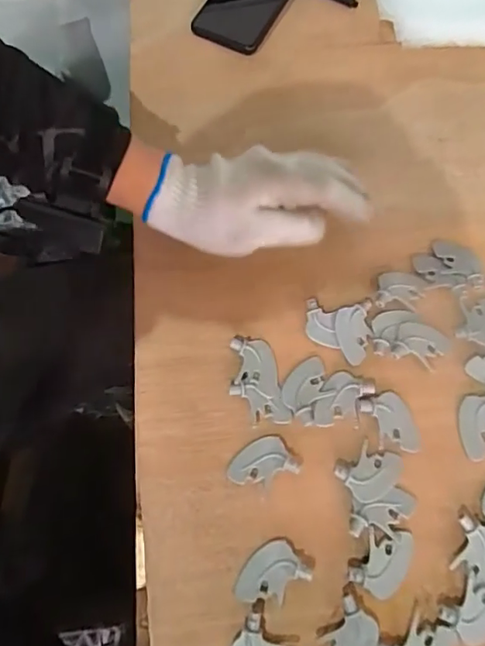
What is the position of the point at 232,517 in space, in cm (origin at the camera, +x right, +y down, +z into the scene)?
(-0.7, 12.5, 37.7)

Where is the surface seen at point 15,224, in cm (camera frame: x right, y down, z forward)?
(-39.5, -17.9, 86.2)

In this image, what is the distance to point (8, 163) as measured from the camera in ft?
1.118

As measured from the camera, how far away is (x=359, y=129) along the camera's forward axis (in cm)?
45.6

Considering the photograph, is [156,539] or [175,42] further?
[175,42]

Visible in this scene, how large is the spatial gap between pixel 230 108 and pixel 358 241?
0.176 m

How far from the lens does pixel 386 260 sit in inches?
16.88

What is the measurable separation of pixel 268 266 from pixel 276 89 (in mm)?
190

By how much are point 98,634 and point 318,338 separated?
16.36 inches

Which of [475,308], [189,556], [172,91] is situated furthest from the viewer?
[172,91]

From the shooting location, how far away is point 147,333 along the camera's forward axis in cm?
40.8

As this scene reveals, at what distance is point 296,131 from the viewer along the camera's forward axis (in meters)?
0.454

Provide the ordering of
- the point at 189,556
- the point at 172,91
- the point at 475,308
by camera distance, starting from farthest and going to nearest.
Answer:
the point at 172,91 > the point at 475,308 > the point at 189,556

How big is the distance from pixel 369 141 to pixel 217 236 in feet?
0.629

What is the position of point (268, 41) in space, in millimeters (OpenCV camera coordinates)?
(27, -295, 483)

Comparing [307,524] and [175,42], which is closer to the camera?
[307,524]

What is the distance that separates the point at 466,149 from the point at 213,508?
37.4 cm

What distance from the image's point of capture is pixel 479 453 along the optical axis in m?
0.388

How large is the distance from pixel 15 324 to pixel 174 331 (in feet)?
0.547

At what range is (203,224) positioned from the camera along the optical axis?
368 millimetres

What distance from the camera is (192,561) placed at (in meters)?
0.372

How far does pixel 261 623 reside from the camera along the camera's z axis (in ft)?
1.187
